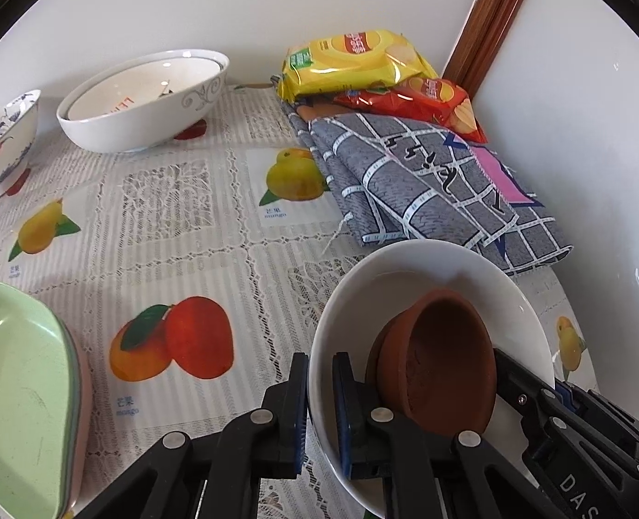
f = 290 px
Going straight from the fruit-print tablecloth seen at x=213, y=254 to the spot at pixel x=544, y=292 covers 33.7 centimetres.
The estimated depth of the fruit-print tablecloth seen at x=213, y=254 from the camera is 18.8 centimetres.
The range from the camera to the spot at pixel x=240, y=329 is 16.4 centimetres.
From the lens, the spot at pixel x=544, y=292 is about 24.8 centimetres away.
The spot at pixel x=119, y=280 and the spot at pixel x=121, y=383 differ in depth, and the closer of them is the spot at pixel x=121, y=383.
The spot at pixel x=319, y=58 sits 27.5 centimetres from the camera.
